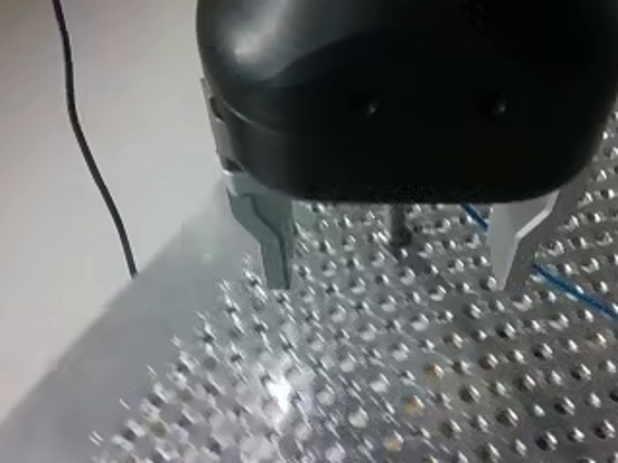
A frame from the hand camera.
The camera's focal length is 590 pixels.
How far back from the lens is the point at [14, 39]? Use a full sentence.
From the look of it, the point at [14, 39] is 487 mm from the camera.
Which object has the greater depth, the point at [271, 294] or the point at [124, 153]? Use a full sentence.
Of the point at [271, 294] and the point at [124, 153], the more remote from the camera is the point at [124, 153].
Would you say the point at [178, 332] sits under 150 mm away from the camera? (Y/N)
N
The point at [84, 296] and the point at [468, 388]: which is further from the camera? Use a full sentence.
Ranking the point at [84, 296] and the point at [468, 388] by depth, the farther comes out as the point at [84, 296].
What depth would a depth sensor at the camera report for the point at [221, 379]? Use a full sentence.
In this image, the depth of the point at [221, 379] is roughly 309 mm.
